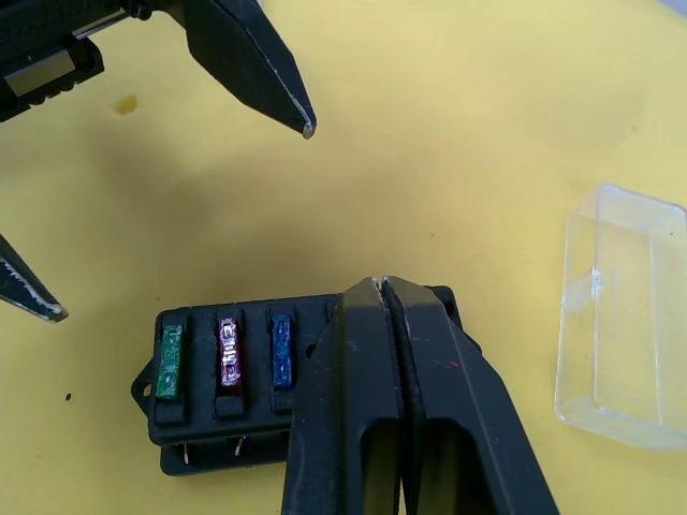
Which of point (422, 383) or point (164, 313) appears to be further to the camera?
point (164, 313)

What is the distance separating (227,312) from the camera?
0.422 ft

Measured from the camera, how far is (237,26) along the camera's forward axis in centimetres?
11.1

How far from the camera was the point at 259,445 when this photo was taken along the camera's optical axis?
0.425 feet

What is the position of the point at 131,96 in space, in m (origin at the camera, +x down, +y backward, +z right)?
(-0.077, -0.197, -0.100)

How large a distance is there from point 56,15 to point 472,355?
0.433ft

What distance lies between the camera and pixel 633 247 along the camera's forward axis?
175 mm

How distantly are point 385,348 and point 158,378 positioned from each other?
0.078m

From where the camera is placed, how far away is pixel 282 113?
11.9 cm

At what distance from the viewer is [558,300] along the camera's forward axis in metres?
0.168

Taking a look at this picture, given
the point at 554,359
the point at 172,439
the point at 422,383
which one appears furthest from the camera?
the point at 554,359

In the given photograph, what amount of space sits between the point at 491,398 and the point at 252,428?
0.076 metres

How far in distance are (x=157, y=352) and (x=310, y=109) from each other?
3.23 inches

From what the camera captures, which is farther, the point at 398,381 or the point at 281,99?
the point at 281,99

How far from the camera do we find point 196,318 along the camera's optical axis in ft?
0.425

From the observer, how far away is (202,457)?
5.01 inches

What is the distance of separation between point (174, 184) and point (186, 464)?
11.0 centimetres

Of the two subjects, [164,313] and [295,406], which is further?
[164,313]

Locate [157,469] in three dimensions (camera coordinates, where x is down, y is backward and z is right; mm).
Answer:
(65, -130, -58)

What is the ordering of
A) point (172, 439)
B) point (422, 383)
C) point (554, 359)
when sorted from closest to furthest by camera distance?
point (422, 383)
point (172, 439)
point (554, 359)

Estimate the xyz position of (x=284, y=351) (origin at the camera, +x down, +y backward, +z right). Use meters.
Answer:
(0.027, -0.123, -0.017)

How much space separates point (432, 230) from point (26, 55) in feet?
0.479

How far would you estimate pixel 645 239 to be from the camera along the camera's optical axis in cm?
17.7
